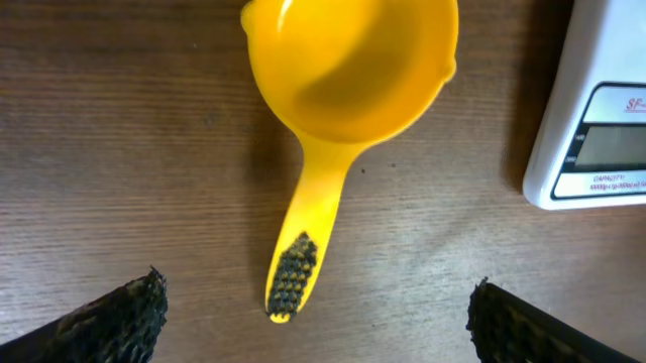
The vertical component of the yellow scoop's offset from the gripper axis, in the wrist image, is 2 in up.
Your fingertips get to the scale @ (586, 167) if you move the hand 5 in to the right, 0 in up and 3 in forward.
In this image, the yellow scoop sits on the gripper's right.
